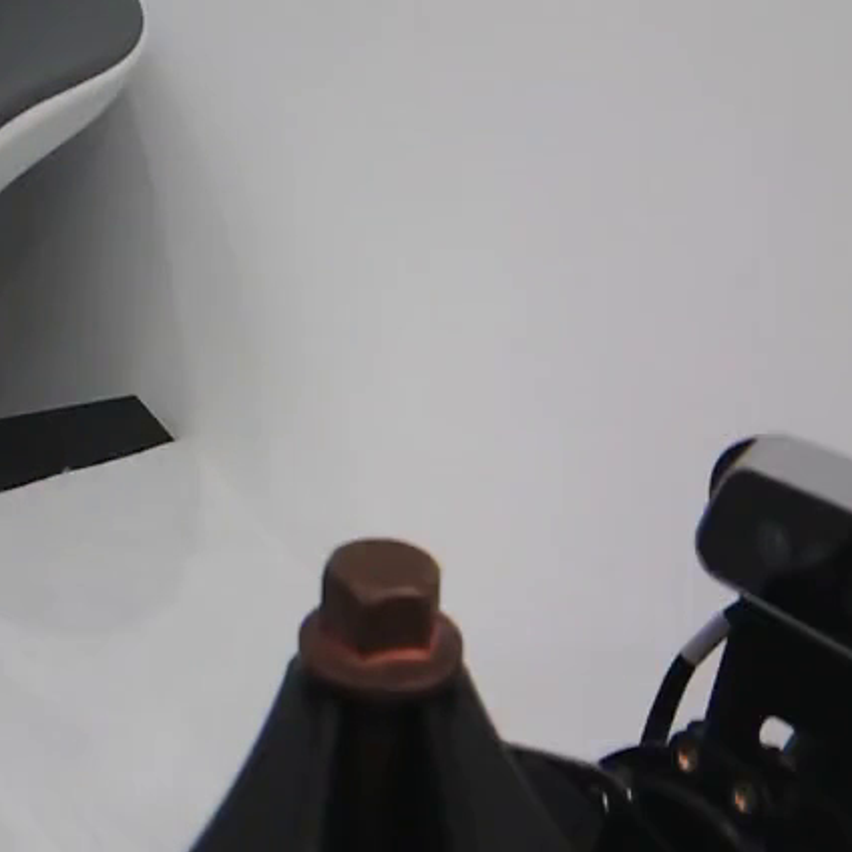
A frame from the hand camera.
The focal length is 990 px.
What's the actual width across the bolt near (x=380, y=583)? It measures about 0.5 in.
